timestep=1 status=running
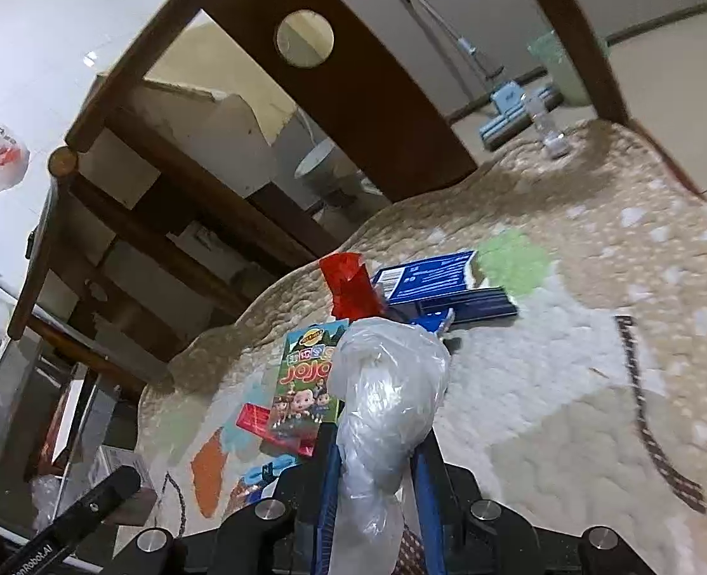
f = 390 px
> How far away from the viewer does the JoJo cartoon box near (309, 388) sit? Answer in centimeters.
About 25.5cm
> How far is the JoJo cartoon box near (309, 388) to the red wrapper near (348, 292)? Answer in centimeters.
About 7.6cm
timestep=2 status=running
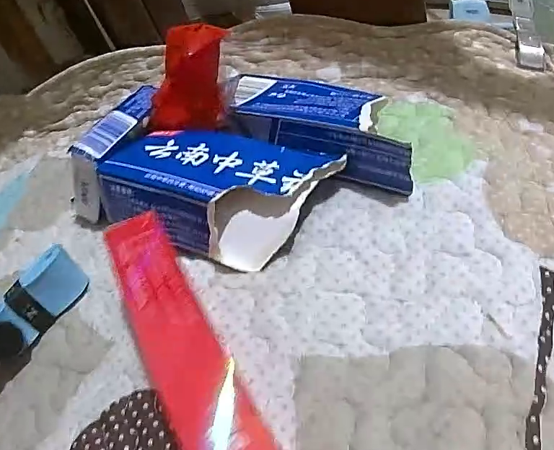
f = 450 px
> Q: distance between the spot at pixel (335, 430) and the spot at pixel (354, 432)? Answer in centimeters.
About 0.7cm
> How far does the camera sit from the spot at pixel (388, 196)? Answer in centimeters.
About 20.2cm
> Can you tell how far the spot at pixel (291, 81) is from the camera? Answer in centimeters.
About 24.6cm
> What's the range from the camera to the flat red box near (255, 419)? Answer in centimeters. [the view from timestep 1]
About 30.3cm
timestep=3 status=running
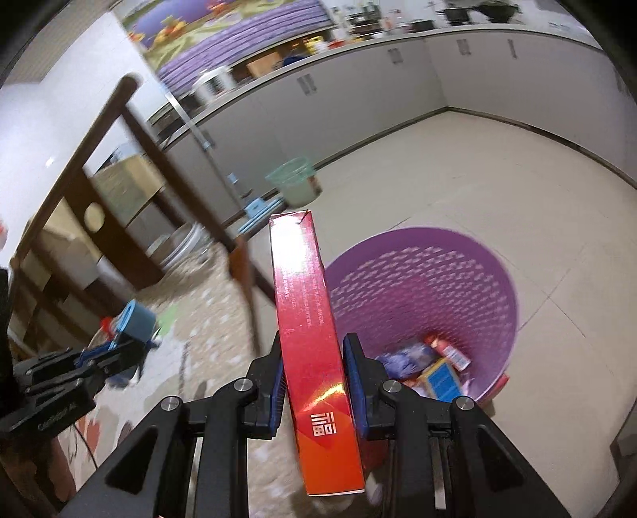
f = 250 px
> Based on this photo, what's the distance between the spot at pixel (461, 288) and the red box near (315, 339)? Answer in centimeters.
About 24.6cm
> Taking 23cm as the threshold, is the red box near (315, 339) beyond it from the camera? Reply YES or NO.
NO
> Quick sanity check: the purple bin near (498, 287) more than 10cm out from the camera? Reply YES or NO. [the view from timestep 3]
YES
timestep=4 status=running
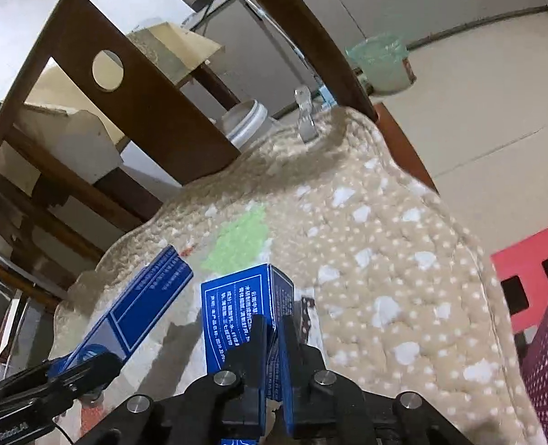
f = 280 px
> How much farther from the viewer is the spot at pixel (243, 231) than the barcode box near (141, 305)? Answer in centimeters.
About 9.9cm
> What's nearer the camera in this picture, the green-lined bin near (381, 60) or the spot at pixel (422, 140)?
The spot at pixel (422, 140)
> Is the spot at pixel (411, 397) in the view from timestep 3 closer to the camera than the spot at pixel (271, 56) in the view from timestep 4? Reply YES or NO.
YES
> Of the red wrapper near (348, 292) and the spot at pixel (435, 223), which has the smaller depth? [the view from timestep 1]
The red wrapper near (348, 292)
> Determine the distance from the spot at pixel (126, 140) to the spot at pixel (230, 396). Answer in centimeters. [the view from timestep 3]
About 208.6cm
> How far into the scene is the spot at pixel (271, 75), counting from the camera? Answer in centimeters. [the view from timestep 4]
About 133.2cm
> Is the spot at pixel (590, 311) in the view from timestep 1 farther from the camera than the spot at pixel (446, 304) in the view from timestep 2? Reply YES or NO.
YES
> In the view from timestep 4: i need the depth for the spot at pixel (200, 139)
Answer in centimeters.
About 29.3cm
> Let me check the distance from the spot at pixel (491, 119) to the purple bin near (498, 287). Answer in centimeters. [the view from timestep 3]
About 193.2cm
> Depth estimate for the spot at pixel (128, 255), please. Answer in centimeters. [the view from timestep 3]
About 35.9cm
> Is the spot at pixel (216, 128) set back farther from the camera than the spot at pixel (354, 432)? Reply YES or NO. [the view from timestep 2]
YES
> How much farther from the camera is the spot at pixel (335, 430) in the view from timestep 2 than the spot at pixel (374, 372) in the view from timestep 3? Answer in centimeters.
5.1cm
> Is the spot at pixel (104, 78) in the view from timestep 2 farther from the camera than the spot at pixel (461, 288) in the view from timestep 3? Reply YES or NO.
YES
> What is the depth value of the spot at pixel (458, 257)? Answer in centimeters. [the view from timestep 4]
About 11.4cm
